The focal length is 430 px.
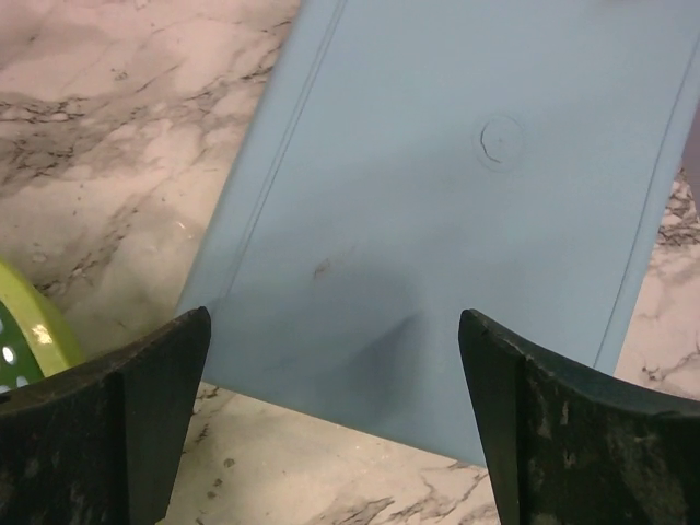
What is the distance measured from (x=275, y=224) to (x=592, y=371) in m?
0.12

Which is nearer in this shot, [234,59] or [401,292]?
[401,292]

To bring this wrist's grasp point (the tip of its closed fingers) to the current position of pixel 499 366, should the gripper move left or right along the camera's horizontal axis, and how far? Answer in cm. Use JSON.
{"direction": "right", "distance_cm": 4.3}

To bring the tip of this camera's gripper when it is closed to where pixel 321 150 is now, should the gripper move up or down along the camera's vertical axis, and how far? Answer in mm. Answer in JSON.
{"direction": "up", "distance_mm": 64}

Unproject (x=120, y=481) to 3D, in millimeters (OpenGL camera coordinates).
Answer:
(-49, -46, -89)

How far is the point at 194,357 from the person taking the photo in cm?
13.0

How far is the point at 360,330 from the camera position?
167mm

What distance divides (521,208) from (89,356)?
0.723 feet

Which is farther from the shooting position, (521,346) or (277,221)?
(277,221)

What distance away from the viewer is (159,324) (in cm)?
22.6

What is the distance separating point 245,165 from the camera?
16.3 centimetres

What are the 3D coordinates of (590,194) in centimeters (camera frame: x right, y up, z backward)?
(10.1, 3.0, -18.1)

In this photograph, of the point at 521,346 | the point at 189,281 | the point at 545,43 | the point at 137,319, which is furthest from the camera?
the point at 137,319

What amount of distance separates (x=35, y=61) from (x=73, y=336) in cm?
13.8

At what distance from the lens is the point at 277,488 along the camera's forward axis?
9.54 inches

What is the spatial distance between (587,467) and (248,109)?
9.01 inches

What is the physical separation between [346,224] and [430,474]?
184mm

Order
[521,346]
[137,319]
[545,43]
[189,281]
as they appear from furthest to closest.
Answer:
1. [137,319]
2. [545,43]
3. [189,281]
4. [521,346]

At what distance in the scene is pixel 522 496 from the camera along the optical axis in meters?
0.10

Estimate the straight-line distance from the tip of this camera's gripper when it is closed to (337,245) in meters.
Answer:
0.03

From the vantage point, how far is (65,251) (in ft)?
0.70

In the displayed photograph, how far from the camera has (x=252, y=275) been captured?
161 millimetres

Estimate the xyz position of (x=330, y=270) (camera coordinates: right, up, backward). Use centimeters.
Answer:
(-0.9, -0.2, -16.5)

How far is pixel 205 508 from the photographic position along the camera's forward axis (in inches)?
9.15

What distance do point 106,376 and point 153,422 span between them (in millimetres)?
21

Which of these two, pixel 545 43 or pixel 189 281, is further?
pixel 545 43

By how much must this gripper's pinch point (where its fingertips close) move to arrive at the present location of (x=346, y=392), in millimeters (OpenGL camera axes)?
(3, -29, -17)
